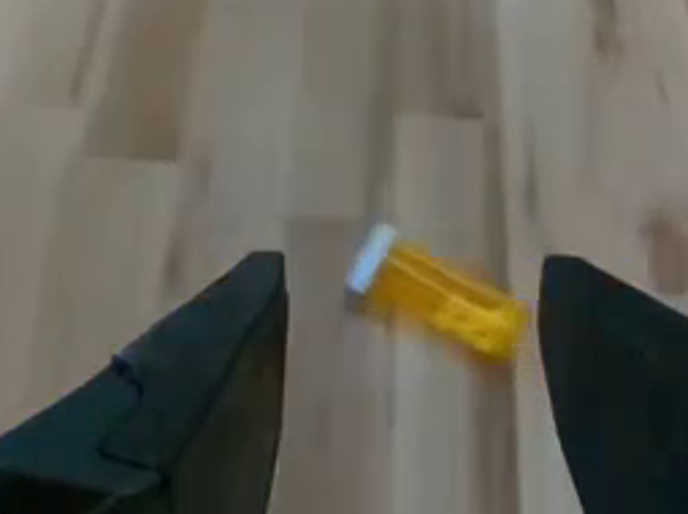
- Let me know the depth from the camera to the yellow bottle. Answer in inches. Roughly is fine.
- 13 inches
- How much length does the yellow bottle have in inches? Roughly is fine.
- 3 inches
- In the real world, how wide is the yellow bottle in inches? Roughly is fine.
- 1 inch
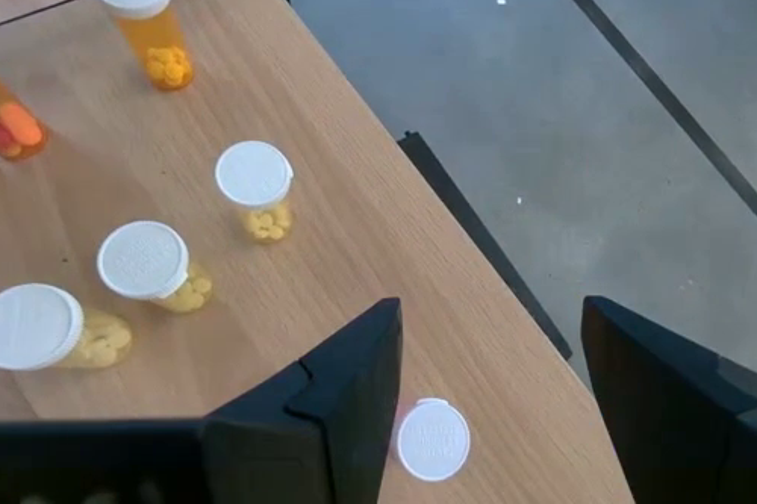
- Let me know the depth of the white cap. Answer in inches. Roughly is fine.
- 7 inches
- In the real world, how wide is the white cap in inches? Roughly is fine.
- 1 inch
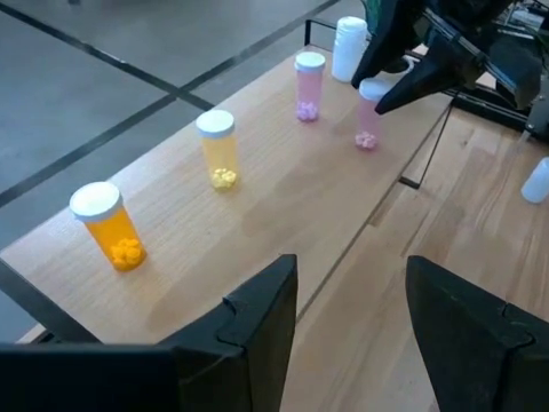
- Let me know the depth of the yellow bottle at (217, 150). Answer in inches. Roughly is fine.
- 11 inches
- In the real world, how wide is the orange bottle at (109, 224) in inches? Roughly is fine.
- 1 inch
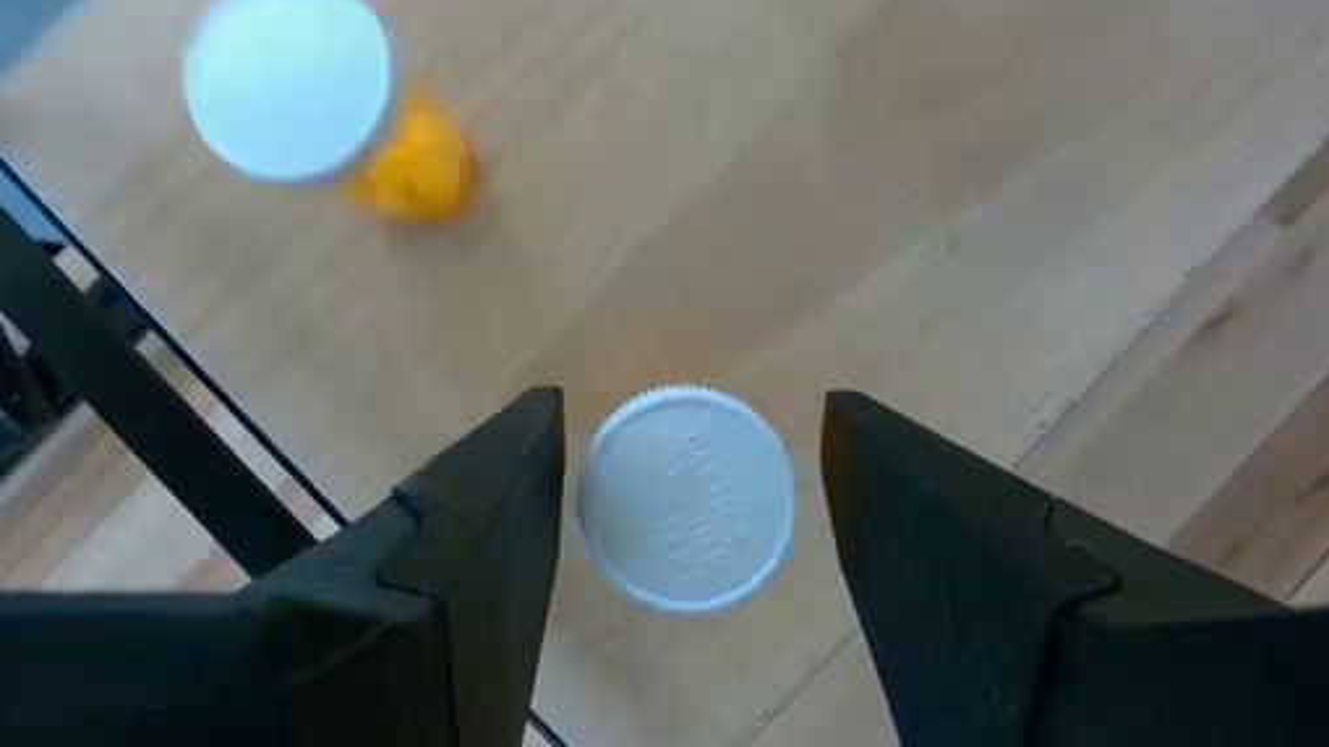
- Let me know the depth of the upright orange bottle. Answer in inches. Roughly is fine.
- 4 inches
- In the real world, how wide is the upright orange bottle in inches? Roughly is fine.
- 1 inch
